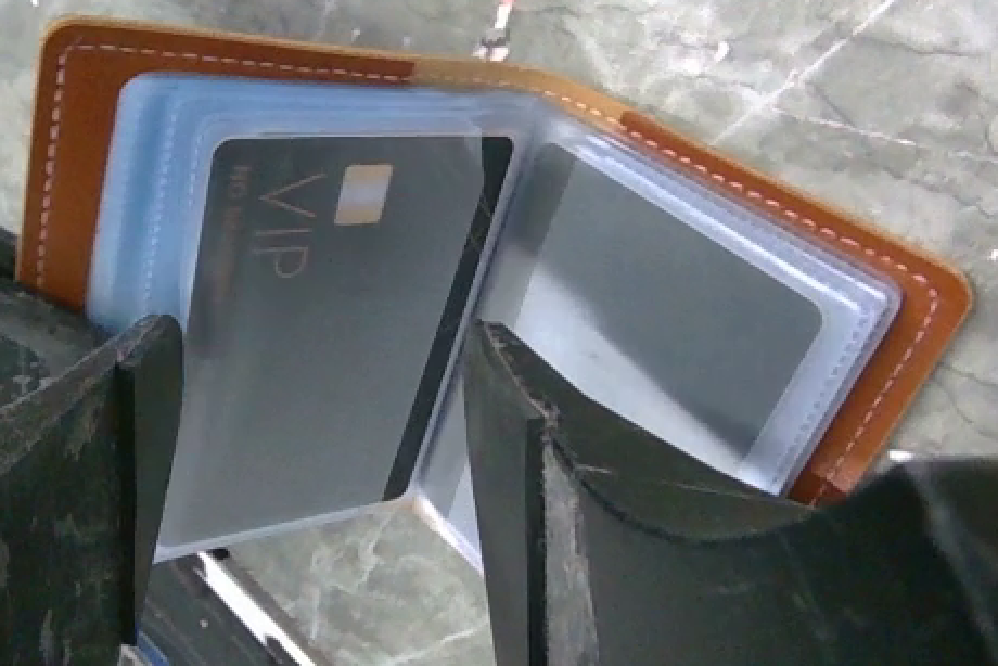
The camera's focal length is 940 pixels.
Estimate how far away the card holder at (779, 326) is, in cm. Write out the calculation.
Actual size ~ 13.6 cm
Edges: (18, 275), (928, 374)
Size in the image = sqrt((928 - 18)**2 + (374 - 275)**2) = 915 px
Depth = focal length * actual size / size in the image = 940 * 13.6 / 915 = 14.0 cm
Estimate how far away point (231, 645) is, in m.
0.286
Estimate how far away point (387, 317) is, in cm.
16.8
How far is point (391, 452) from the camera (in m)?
0.187
